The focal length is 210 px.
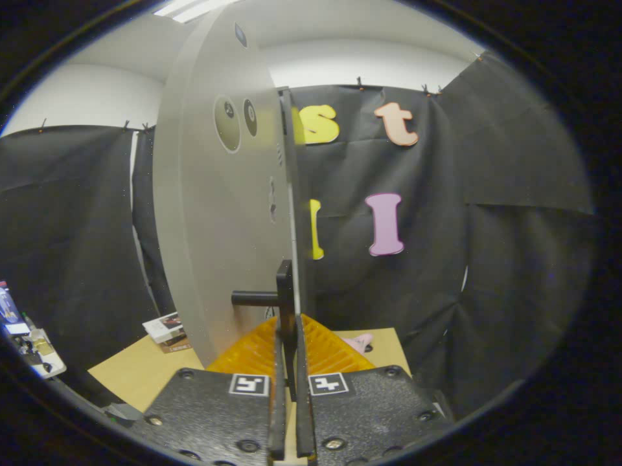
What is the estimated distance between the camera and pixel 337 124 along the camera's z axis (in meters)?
0.875

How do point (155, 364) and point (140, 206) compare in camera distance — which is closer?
point (155, 364)

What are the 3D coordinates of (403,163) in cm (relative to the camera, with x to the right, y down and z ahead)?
(42.5, -35.9, 85.0)

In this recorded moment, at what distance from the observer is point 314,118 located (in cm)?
88.7

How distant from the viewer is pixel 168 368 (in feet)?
1.602

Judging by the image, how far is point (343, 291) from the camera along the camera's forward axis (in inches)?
37.84

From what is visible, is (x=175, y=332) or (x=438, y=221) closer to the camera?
(x=175, y=332)

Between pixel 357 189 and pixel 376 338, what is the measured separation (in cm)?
75.2

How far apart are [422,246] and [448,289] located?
299 mm

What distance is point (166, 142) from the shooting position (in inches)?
2.54

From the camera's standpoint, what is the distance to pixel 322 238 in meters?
0.953

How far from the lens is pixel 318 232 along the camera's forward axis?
0.953m

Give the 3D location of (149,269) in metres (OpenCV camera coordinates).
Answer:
(-0.841, 0.216, 0.863)

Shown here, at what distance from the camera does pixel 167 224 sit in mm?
72

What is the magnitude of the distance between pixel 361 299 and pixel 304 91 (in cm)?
123.3

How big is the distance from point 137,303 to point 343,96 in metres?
1.621

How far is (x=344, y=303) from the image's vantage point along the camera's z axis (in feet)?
3.176

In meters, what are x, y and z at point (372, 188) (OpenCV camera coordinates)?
(0.272, -0.223, 0.890)

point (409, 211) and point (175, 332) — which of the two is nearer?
point (175, 332)

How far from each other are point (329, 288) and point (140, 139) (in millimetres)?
1398

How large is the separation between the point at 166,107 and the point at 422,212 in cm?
98.2
